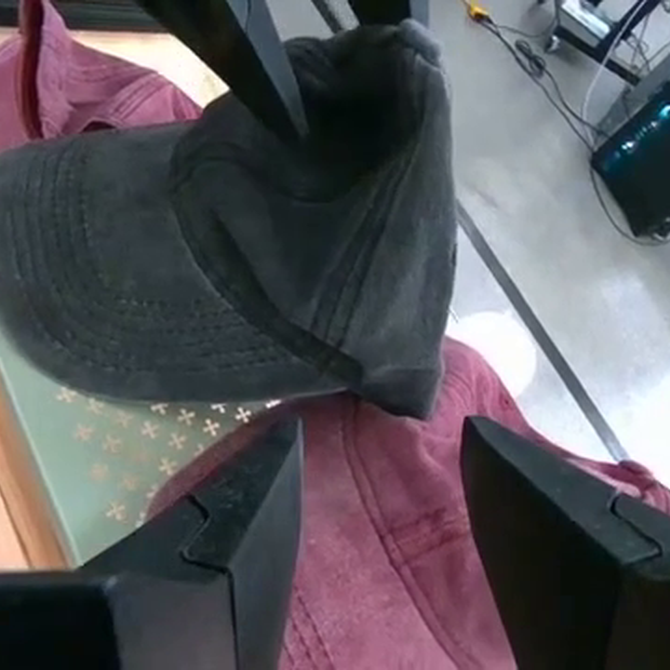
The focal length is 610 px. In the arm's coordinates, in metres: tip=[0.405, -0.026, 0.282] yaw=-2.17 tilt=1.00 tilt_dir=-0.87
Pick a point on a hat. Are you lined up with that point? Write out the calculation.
Hat: at (216, 261)
Spot straight below the gripper: (145, 636)
Gap right in the image ≈ -0.023 m (measured in the arm's xy plane; from this camera angle, the point appears right of the landing spot)
Gap up in the image ≈ 0.097 m
Image right, in the arm's axes = (cos(yaw), sin(yaw)) = (cos(-2.17), sin(-2.17)) = (-0.564, -0.826)
Image up, in the arm's axes = (-sin(yaw), cos(yaw)) = (0.826, -0.564)
Move = gap right × image right + gap up × image up = -0.023 × (-0.564, -0.826) + 0.097 × (0.826, -0.564) = (0.093, -0.036) m
Goal = tip + move = (0.405, -0.026) + (0.093, -0.036) = (0.498, -0.062) m
Distance to move = √(0.093² + (-0.036)²) = 0.100 m
Lined up (within 0.02 m)? 0.100 ≥ 0.02, so no
